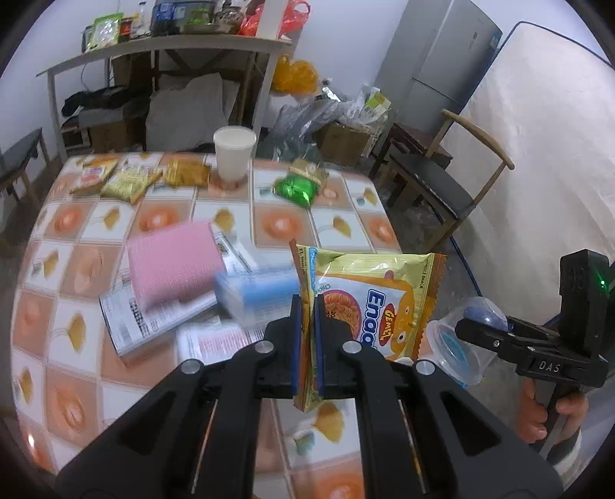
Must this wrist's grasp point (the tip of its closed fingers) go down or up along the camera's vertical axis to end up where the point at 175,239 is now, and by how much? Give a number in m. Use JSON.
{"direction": "up", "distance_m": 0.041}

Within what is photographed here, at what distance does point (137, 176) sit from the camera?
321 millimetres

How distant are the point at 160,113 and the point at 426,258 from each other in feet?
4.477

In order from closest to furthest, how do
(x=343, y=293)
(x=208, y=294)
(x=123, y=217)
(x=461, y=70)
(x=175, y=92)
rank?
(x=343, y=293) < (x=208, y=294) < (x=123, y=217) < (x=175, y=92) < (x=461, y=70)

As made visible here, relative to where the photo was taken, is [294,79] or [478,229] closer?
[478,229]

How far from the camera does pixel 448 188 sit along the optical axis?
0.868 metres

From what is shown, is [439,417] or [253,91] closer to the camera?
[439,417]

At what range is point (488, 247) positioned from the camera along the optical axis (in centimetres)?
109.1

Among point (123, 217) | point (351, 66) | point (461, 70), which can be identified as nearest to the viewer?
point (123, 217)

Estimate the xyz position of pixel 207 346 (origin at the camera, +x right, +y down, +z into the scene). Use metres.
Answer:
(-0.083, 0.083, 0.168)

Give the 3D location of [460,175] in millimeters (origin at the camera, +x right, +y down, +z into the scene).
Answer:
(1023, -474, 1311)

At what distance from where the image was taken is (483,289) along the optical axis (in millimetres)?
1094

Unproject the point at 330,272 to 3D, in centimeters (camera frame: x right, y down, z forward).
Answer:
(1.2, 1.5, 13.1)

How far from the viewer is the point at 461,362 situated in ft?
0.522

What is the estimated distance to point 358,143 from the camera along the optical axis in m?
1.420

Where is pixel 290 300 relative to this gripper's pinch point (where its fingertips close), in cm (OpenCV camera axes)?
(-1.7, 1.5, 7.8)

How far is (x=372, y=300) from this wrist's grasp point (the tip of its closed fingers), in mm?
37

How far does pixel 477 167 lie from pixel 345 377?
162.6 cm

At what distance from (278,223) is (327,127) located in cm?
117.5

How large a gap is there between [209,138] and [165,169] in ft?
3.487

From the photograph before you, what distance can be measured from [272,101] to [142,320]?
1.592m

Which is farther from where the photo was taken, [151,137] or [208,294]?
[151,137]

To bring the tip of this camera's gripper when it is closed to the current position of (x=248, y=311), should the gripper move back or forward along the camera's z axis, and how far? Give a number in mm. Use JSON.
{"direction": "forward", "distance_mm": 50}

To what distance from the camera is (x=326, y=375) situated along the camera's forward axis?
69 mm

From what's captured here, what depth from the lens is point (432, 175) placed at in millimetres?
895

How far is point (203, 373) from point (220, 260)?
189mm

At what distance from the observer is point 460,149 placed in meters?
1.303
